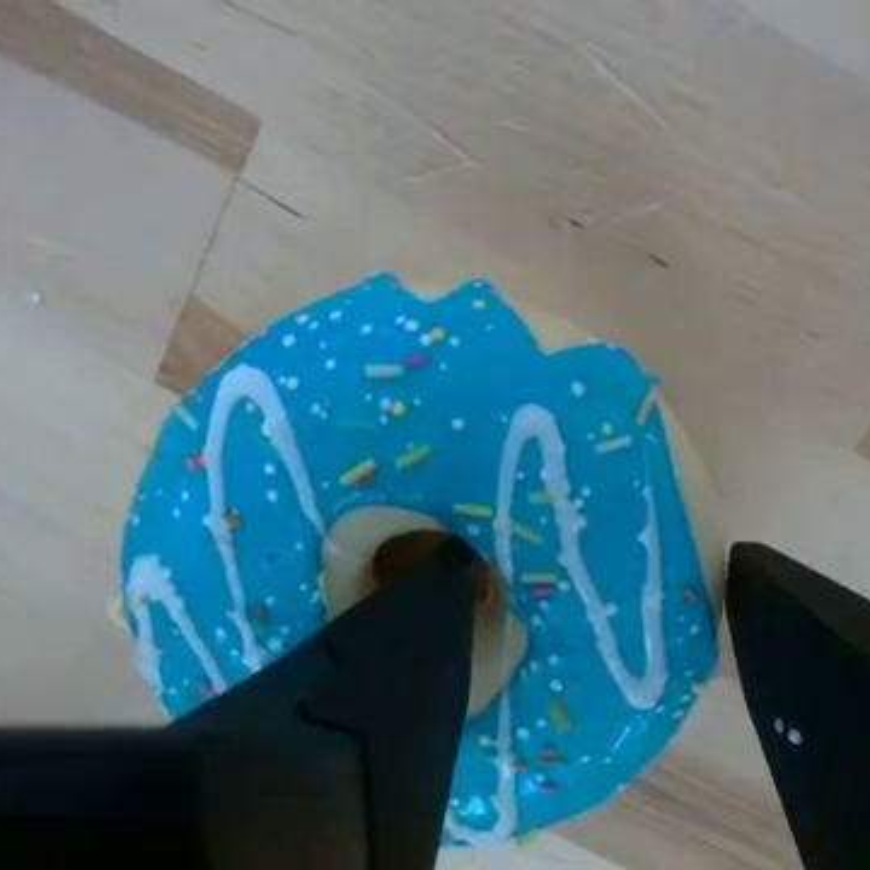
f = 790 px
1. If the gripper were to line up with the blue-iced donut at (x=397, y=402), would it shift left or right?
left
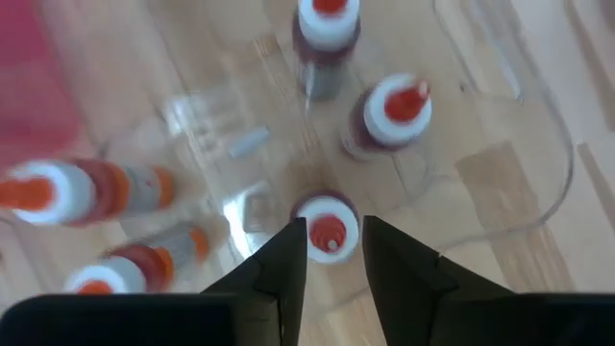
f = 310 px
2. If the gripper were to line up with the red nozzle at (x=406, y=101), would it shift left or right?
right
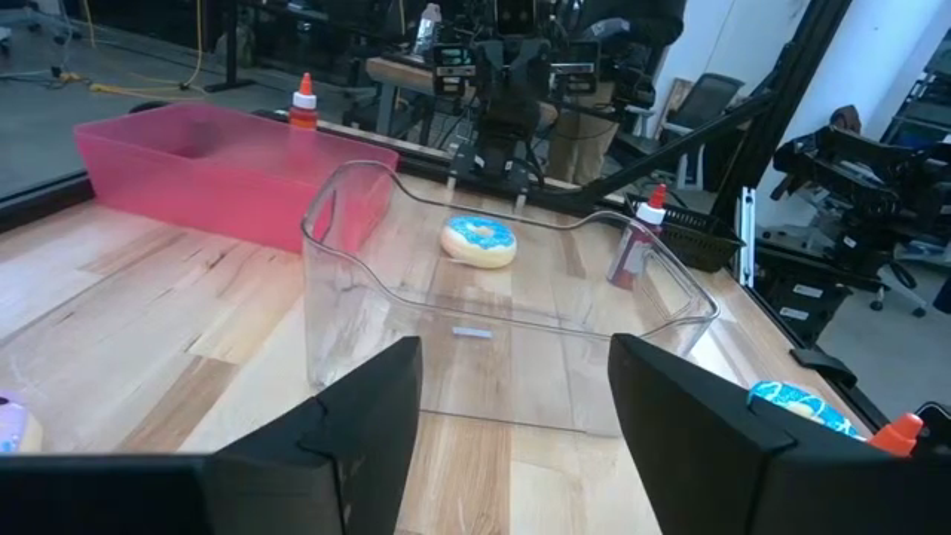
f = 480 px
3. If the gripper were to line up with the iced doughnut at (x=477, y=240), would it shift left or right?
left
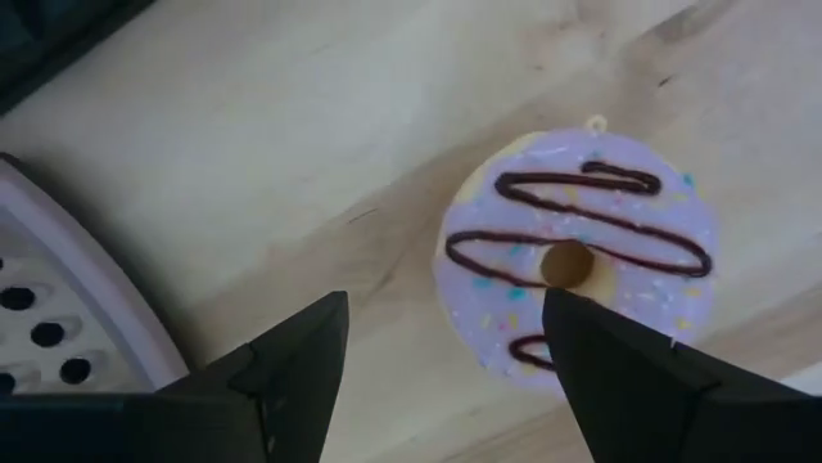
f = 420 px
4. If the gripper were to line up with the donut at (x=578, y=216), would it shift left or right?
right
